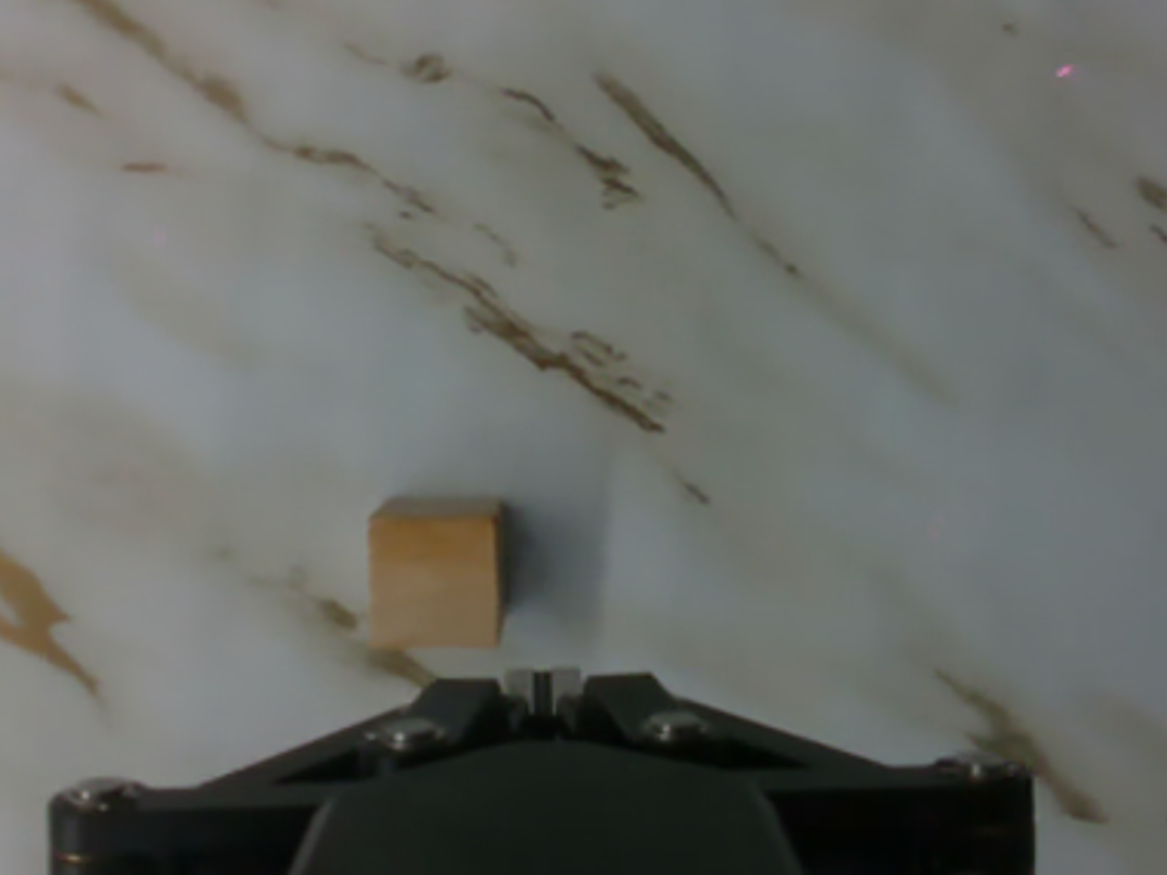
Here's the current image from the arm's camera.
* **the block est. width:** 3.0 cm.
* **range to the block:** 31.8 cm.
